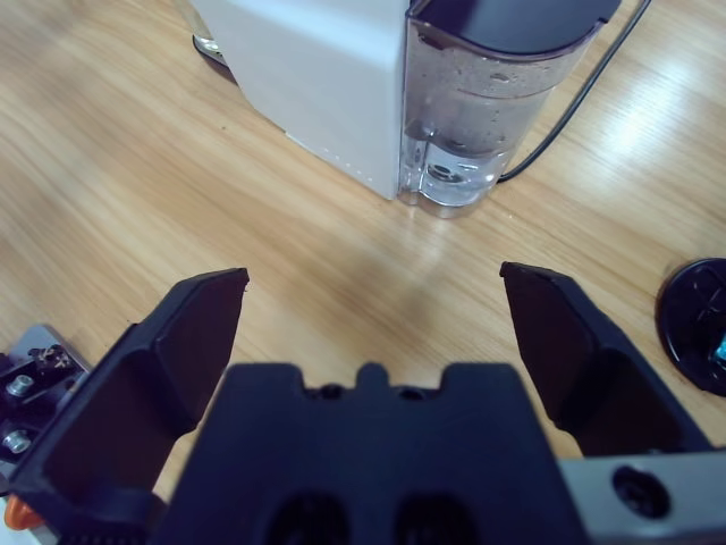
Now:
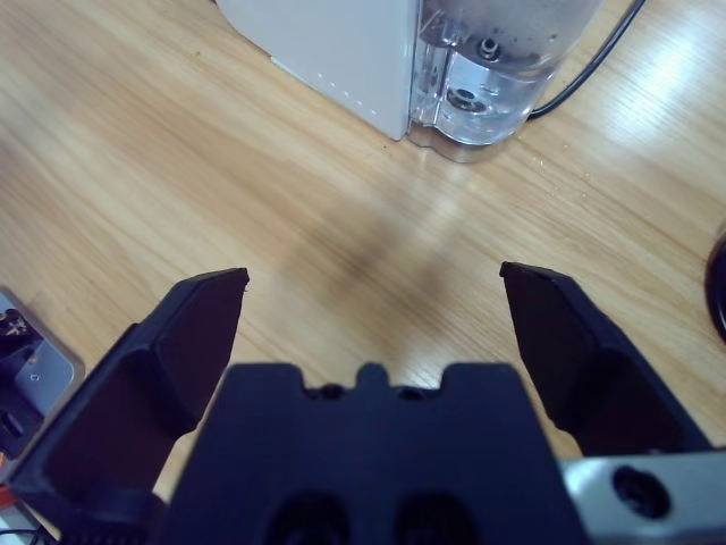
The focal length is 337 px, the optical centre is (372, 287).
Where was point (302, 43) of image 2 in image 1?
[312, 127]
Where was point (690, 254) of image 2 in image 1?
[640, 292]
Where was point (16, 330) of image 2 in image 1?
[62, 364]
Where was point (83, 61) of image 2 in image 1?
[123, 131]
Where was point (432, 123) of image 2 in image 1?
[418, 188]
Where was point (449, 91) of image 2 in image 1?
[429, 167]
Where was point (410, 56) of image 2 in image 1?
[397, 145]
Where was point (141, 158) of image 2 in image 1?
[174, 214]
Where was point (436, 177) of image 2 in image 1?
[423, 230]
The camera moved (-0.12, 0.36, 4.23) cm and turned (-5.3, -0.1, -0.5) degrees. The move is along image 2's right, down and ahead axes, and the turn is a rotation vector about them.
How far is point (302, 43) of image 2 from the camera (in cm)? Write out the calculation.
Match in image 1: (312, 127)
Lens distortion: small
Corrected for the turn = (312, 127) rotated by (5.3, 0.1, 0.5) degrees = (311, 86)
Parallax in y = 86 - 43 = 43 px
Pixels from centre = 86 - 287 = -201 px
Depth = (focal length × move down - pixels from centre × move ahead) / parallax = (337 × 0.36 - (-201) × 4.23) / 43 = (121.32 - (-850.23)) / 43 = 971.55 / 43 = 22.6 cm
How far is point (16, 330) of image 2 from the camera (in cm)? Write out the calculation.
Match in image 1: (62, 364)
Lens distortion: too large to triangulate
Depth by eye ≈ 22.4 cm
